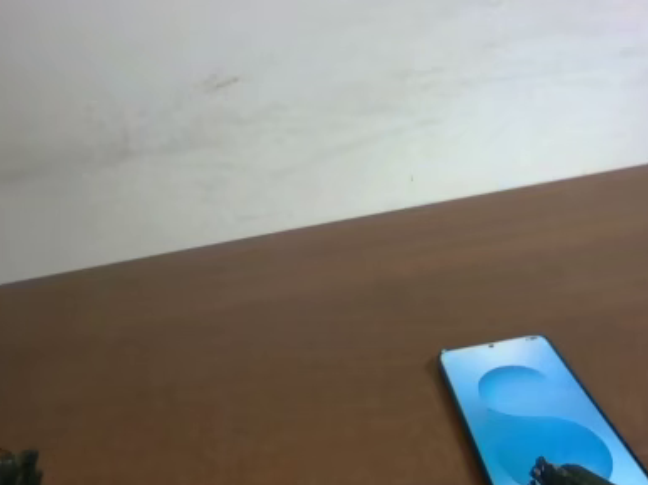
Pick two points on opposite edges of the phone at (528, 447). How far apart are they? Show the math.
True size ≈ 7.6 cm
Edge pixels: (482, 466), (604, 417)
Apparent size = sqrt((604 - 482)^2 + (466 - 417)^2) = 131 px
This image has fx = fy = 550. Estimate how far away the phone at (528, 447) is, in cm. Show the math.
Distance = focal length * true size / apparent size = 550 * 7.6 / 131 = 31.9 cm
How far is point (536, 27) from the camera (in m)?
0.54
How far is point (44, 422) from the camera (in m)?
0.41
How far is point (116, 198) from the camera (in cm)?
60.4
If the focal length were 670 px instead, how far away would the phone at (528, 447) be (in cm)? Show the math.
Distance = focal length * true size / apparent size = 670 * 7.6 / 131 = 38.9 cm
